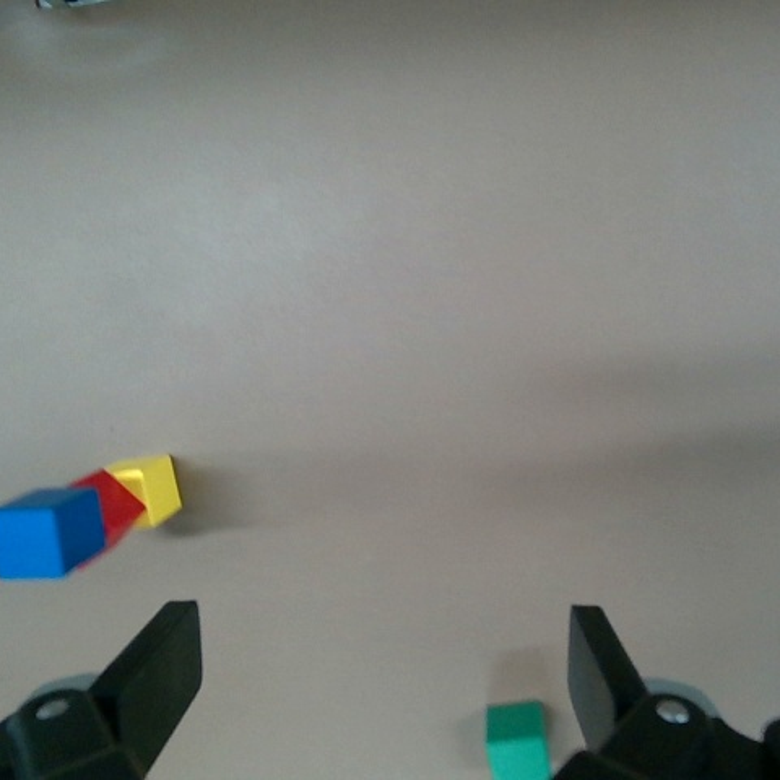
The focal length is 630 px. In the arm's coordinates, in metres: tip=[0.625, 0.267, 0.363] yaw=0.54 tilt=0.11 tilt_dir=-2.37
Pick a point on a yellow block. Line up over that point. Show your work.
Yellow block: at (148, 478)
Where the gripper would land: (463, 402)
Offset right in the image ≈ -0.257 m
Offset up in the image ≈ -0.058 m
Image right, in the arm's axes = (cos(yaw), sin(yaw)) = (cos(0.54), sin(0.54)) = (0.858, 0.514)
Image up, in the arm's axes = (-sin(yaw), cos(yaw)) = (-0.514, 0.858)
Move = offset right * image right + offset up * image up = -0.257 * (0.858, 0.514) + (-0.058) * (-0.514, 0.858) = (-0.191, -0.182) m
New position = tip + move = (0.625, 0.267) + (-0.191, -0.182) = (0.434, 0.085) m
Distance to move = sqrt((-0.191)^2 + (-0.182)^2) = 0.264 m
Lined up already (within 0.02 m)? 0.264 >= 0.02, so no
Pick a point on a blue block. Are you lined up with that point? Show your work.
Blue block: at (44, 532)
Where the gripper would land: (463, 402)
Offset right in the image ≈ -0.265 m
Offset up in the image ≈ -0.063 m
Image right, in the arm's axes = (cos(yaw), sin(yaw)) = (cos(0.54), sin(0.54)) = (0.858, 0.514)
Image up, in the arm's axes = (-sin(yaw), cos(yaw)) = (-0.514, 0.858)
Move = offset right * image right + offset up * image up = -0.265 * (0.858, 0.514) + (-0.063) * (-0.514, 0.858) = (-0.195, -0.190) m
New position = tip + move = (0.625, 0.267) + (-0.195, -0.190) = (0.430, 0.077) m
Distance to move = sqrt((-0.195)^2 + (-0.190)^2) = 0.272 m
Lined up (within 0.02 m)? 0.272 >= 0.02, so no
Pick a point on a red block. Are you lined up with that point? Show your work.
Red block: at (121, 507)
Where the gripper would land: (463, 402)
Offset right in the image ≈ -0.263 m
Offset up in the image ≈ -0.072 m
Image right, in the arm's axes = (cos(yaw), sin(yaw)) = (cos(0.54), sin(0.54)) = (0.858, 0.514)
Image up, in the arm's axes = (-sin(yaw), cos(yaw)) = (-0.514, 0.858)
Move = offset right * image right + offset up * image up = -0.263 * (0.858, 0.514) + (-0.072) * (-0.514, 0.858) = (-0.189, -0.197) m
New position = tip + move = (0.625, 0.267) + (-0.189, -0.197) = (0.436, 0.070) m
Distance to move = sqrt((-0.189)^2 + (-0.197)^2) = 0.273 m
Lined up (within 0.02 m)? 0.273 >= 0.02, so no
